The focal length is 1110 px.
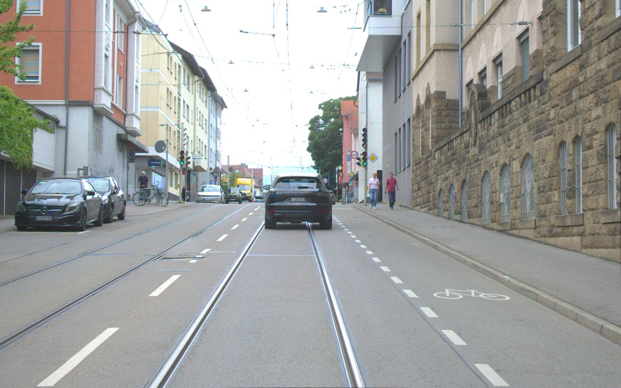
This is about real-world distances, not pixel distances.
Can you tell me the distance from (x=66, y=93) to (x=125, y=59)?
7.99 m

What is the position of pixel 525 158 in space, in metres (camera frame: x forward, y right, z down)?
(27.11, 5.32, -0.76)

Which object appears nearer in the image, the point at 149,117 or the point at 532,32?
the point at 532,32

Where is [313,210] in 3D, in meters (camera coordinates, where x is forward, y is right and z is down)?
(31.38, 0.15, 0.56)

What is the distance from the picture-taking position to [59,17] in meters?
51.4

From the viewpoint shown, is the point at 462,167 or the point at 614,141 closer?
the point at 614,141

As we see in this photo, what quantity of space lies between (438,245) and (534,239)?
89.8 inches

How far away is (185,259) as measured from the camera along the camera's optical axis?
1997cm

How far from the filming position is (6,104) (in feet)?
119

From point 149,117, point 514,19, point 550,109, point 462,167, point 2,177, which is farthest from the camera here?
point 149,117

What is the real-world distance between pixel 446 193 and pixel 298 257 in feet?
71.1

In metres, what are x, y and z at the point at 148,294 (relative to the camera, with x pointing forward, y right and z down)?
(14.29, -2.06, 1.33)

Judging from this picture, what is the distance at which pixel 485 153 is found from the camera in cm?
3306

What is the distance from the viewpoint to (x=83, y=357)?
9.40 meters

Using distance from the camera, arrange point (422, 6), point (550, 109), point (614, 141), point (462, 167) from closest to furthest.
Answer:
point (614, 141), point (550, 109), point (462, 167), point (422, 6)

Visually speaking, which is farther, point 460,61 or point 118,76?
point 118,76

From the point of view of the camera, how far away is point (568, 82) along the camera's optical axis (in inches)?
893

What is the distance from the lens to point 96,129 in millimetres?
51316

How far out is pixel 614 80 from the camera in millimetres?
19233

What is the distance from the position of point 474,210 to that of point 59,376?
2813cm

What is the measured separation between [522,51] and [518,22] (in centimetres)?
107

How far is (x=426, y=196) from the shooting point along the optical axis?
48.5 m

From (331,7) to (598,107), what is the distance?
31421mm
